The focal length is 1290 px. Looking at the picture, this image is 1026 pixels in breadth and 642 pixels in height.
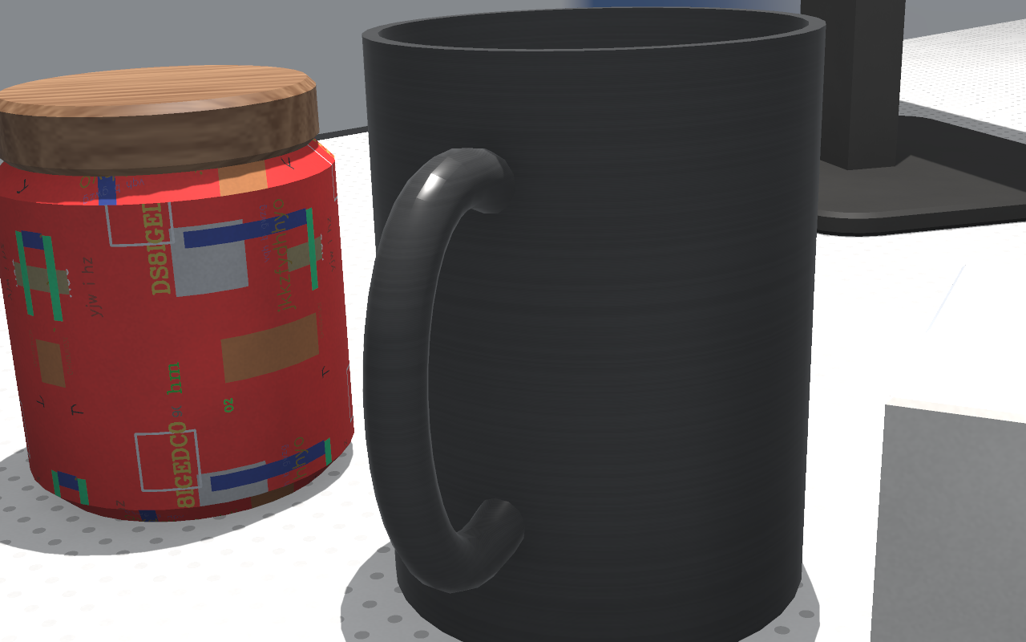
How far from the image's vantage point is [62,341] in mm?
285

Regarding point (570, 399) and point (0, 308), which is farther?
point (0, 308)

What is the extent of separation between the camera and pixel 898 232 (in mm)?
533

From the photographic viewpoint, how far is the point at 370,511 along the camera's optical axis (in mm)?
303

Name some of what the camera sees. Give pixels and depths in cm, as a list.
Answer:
- mug [593,317]: 21.8 cm

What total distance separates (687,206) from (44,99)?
0.497 ft

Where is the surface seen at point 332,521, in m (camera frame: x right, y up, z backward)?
(-0.042, -0.046, -0.299)

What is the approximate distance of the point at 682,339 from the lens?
0.221 meters

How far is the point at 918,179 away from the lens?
0.587 meters

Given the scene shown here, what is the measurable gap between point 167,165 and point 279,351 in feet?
0.161

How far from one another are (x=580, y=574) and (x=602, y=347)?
0.142ft

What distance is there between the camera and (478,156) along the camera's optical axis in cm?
20.5

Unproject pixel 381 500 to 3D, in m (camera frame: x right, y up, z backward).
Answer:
(-0.020, -0.028, -0.200)

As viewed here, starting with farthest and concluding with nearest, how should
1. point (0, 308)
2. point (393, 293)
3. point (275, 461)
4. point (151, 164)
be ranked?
point (0, 308) → point (275, 461) → point (151, 164) → point (393, 293)

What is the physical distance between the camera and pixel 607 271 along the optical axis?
21.5 centimetres

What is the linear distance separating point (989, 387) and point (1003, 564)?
22 mm

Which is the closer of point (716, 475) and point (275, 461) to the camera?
point (716, 475)

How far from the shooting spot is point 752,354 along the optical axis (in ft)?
0.751
